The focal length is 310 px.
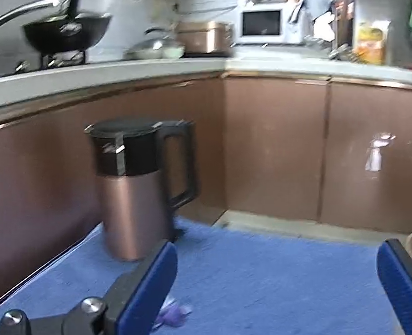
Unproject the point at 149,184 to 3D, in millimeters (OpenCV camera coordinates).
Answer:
(-99, 31, 528)

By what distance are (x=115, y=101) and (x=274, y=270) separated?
53.9cm

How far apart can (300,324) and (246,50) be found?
1651 millimetres

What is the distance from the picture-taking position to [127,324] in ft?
0.25

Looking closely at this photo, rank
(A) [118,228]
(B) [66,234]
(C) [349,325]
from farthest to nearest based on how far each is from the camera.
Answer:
(B) [66,234], (A) [118,228], (C) [349,325]

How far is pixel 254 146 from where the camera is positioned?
133.0cm

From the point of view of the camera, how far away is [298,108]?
1.19 metres

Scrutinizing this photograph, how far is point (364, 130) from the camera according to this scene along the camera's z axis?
1.09m

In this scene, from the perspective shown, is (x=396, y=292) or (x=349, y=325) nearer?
(x=396, y=292)

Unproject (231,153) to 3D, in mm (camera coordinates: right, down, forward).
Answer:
(116, -65, 1394)

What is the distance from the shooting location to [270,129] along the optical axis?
1.27 metres

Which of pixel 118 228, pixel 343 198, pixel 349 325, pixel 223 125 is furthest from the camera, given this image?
pixel 223 125

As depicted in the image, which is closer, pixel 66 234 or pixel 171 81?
pixel 66 234

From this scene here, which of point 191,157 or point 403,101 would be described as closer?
point 191,157

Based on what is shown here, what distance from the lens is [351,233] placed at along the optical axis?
4.107ft

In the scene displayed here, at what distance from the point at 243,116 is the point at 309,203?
1.599 feet

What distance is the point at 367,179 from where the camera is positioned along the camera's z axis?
1.15 m

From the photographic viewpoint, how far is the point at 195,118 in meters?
1.12

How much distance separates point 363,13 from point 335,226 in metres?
1.17

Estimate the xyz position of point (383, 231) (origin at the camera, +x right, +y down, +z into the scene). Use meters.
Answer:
(0.782, 0.302, 1.184)

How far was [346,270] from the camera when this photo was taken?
467 mm

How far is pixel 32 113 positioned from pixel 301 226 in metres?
1.21

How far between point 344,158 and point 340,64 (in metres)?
0.39
